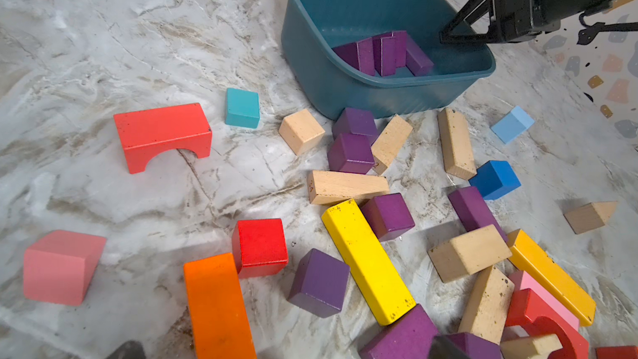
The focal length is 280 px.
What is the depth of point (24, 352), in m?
0.14
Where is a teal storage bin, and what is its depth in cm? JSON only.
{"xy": [346, 6], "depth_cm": 35.6}
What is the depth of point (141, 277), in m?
0.17
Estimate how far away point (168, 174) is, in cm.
20.8
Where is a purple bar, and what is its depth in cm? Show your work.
Position in the image: (472, 210)
Edge pixels: (463, 226), (489, 210)
Apparent size = sqrt((489 - 463)^2 + (226 - 210)^2) = 31 px
Physical size ≈ 3.0 cm
Depth = focal length * physical size / apparent size = 280 * 3.0 / 31 = 27.1 cm
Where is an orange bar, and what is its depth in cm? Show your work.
Position in the image: (221, 327)
Edge pixels: (191, 323), (245, 311)
Apparent size = sqrt((245 - 191)^2 + (323 - 311)^2) = 55 px
Physical size ≈ 2.9 cm
Depth = focal length * physical size / apparent size = 280 * 2.9 / 55 = 14.8 cm
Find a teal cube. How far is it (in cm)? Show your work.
Position in the image: (240, 100)
Edge pixels: (240, 126), (245, 90)
Apparent size = sqrt((245 - 240)^2 + (126 - 90)^2) = 36 px
Physical size ≈ 3.1 cm
Depth = focal length * physical size / apparent size = 280 * 3.1 / 36 = 24.1 cm
